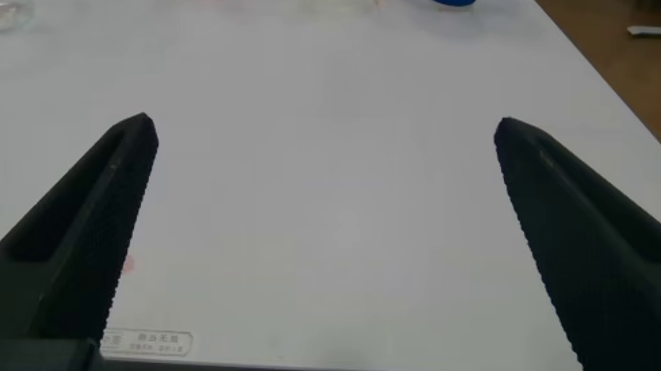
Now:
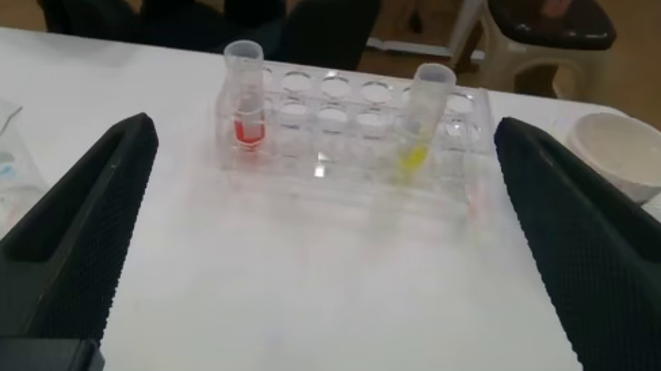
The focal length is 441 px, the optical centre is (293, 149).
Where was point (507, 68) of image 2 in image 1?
hidden
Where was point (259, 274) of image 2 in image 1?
[211, 31]
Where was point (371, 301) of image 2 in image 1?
[300, 39]
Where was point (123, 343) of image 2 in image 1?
[105, 65]
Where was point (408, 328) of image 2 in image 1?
[329, 48]
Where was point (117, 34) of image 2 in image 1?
out of view
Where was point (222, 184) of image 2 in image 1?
out of view
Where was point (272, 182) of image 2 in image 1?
out of view
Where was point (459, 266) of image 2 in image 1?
[367, 22]
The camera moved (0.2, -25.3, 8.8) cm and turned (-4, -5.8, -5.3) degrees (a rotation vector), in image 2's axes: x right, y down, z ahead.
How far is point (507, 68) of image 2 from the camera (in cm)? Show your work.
In image 1: hidden, so can't triangulate
Estimated depth ≈ 112.9 cm
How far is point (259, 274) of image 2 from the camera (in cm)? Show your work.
In image 1: (211, 31)
Lens distortion: small
With the camera's turn undone = (211, 31) rotated by (4, 5.8, 5.3) degrees = (268, -6)
Disparity in y = -6 - 274 = -280 px
Pixels from centre = -6 - 149 = -155 px
Depth = (focal length × move down - pixels from centre × move ahead) / disparity = (441 × (-25.3) - (-155) × 8.8) / (-280) = (-11157.3 - (-1364)) / (-280) = -9793.3 / (-280) = 35.0 cm
